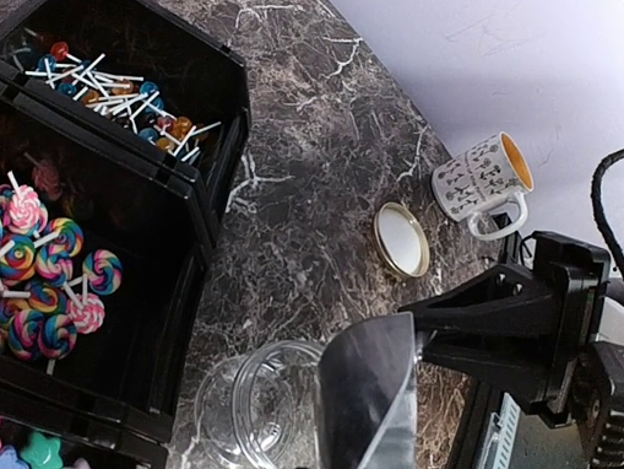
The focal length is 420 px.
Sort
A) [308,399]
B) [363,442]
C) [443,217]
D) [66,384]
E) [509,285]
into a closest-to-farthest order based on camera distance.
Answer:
[363,442], [66,384], [509,285], [308,399], [443,217]

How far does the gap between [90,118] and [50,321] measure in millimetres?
102

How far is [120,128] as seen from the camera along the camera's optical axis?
0.625ft

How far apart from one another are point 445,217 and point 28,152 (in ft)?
1.632

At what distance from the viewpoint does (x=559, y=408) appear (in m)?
0.183

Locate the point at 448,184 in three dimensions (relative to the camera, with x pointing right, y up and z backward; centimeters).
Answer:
(18.0, 6.7, -53.8)

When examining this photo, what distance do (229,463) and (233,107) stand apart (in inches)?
9.75

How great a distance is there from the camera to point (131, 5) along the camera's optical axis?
235 millimetres

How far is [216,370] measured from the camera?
26.0 centimetres

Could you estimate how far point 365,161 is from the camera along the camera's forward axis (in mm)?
475

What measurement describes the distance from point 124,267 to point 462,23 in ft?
2.052

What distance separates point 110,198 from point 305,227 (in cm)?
18.9

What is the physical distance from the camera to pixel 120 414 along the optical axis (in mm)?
142

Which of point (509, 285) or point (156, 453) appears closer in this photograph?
point (156, 453)

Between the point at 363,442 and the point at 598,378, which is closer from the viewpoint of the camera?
the point at 363,442

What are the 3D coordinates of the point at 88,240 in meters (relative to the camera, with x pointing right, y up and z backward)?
(-0.137, -0.002, -0.235)

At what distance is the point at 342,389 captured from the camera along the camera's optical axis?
10.3 centimetres

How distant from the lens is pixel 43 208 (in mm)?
213

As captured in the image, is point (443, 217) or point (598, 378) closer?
point (598, 378)

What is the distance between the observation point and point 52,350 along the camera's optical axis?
17.9 centimetres

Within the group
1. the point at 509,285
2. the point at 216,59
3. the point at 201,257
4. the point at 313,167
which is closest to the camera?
the point at 509,285

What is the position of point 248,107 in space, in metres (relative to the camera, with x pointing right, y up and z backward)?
(-0.048, 0.096, -0.307)

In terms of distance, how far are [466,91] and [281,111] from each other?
1.321ft
